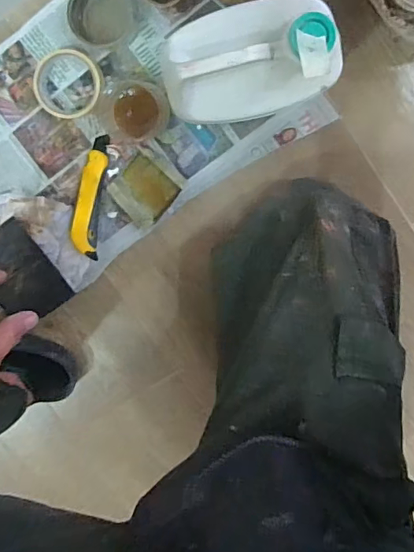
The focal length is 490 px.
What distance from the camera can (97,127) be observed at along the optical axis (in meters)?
0.643

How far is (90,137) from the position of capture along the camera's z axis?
0.652 metres

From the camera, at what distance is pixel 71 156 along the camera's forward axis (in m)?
0.667

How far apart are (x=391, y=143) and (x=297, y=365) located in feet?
1.139

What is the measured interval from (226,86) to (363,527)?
40.1 centimetres

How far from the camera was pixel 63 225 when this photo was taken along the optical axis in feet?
2.255

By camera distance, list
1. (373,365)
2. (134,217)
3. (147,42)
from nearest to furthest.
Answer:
(373,365), (147,42), (134,217)

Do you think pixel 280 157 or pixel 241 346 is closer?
pixel 241 346

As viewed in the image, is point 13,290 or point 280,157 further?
point 13,290

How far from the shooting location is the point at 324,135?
61.7 centimetres

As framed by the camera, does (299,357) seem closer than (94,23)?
Yes

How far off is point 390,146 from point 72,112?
0.439 m

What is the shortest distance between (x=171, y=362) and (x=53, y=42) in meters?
0.484

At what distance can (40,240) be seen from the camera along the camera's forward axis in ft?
2.232

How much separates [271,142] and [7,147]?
1.213 ft

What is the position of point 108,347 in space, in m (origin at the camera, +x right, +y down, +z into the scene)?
(-0.145, 0.097, 0.763)

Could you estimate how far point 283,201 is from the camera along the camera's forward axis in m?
0.557

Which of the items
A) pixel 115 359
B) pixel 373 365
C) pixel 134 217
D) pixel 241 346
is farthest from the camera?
pixel 115 359

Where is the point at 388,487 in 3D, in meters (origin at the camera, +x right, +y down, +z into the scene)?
(0.160, 0.178, 0.462)

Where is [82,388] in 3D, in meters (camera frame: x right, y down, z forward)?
(-0.186, 0.159, 0.789)

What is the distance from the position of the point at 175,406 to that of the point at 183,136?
0.401 metres

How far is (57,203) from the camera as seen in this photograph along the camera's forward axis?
677 mm

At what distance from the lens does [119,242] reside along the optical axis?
27.45 inches
